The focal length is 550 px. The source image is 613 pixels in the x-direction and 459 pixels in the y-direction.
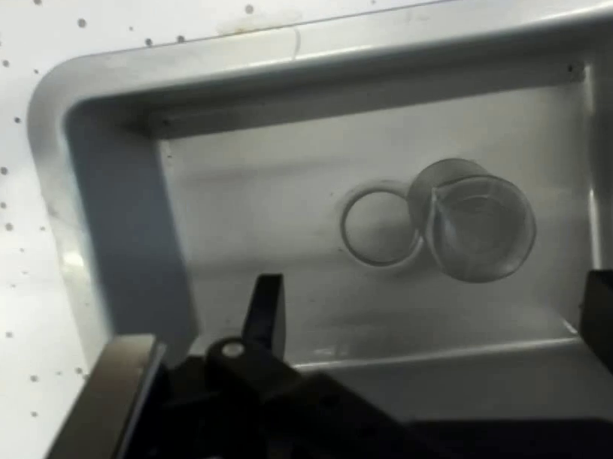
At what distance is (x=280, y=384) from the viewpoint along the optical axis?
0.10 meters

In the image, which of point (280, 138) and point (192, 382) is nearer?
point (192, 382)

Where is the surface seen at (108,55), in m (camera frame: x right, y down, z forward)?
(-0.073, -0.065, 0.209)

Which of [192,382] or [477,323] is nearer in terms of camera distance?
[192,382]

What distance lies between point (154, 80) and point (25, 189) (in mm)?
71

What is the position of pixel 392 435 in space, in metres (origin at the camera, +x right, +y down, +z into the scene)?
(0.013, 0.031, 0.081)

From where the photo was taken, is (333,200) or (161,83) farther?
(333,200)

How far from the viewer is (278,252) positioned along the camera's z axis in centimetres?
27.6

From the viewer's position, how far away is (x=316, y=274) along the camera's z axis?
0.899 ft

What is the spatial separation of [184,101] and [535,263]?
180mm

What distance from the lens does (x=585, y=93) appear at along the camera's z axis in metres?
0.24

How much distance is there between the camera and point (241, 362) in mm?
111

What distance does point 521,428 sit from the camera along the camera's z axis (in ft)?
0.30

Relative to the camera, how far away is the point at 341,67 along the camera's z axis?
8.31 inches

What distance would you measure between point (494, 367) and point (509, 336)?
0.02 meters

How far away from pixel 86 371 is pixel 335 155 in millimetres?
145

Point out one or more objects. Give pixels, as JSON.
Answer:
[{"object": "drain ring", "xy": [380, 228]}]

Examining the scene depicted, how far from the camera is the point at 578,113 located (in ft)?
0.80
